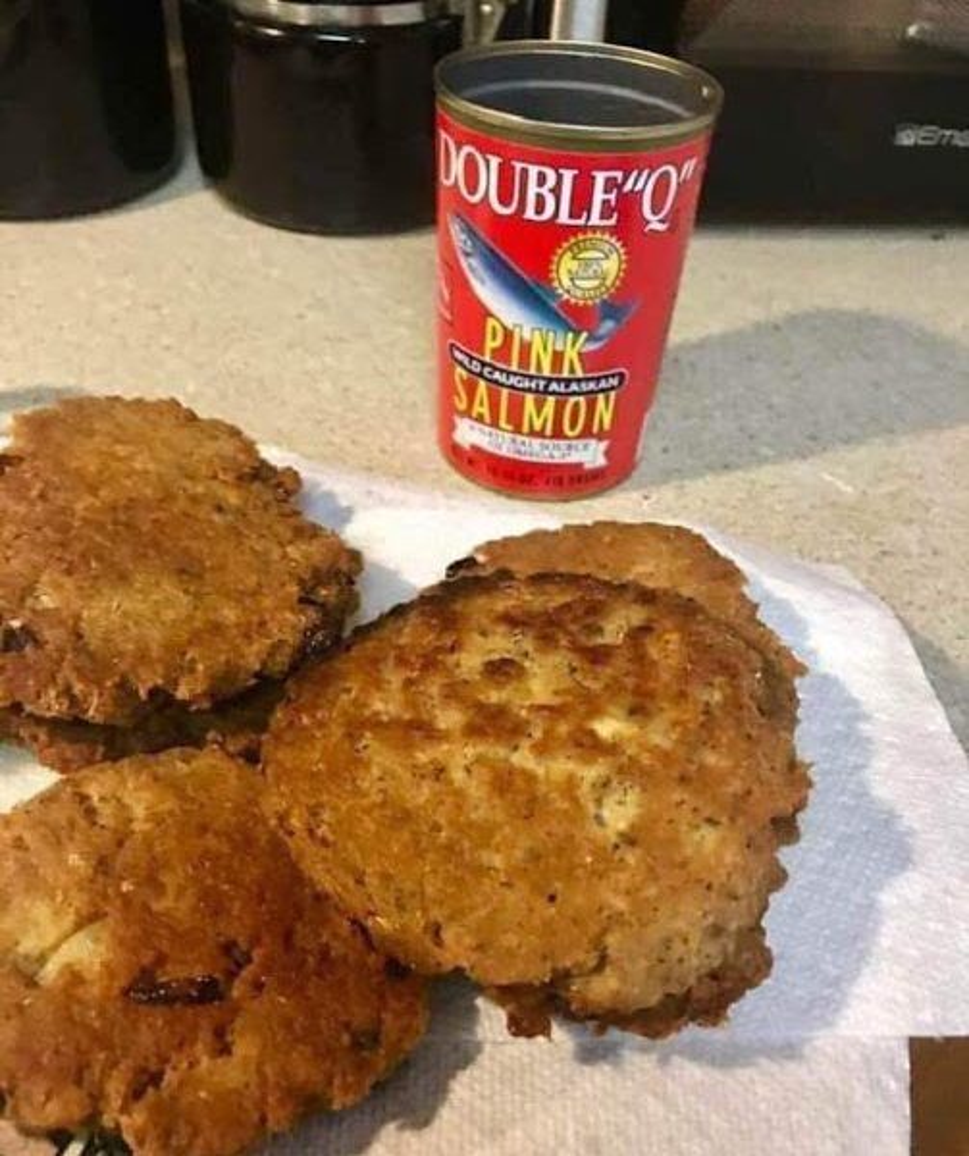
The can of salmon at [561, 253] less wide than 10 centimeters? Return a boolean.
true
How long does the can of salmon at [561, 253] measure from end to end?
approx. 12.4 centimeters
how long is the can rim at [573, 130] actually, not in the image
approx. 7.2 centimeters
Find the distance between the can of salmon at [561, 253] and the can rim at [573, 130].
approx. 3.6 centimeters
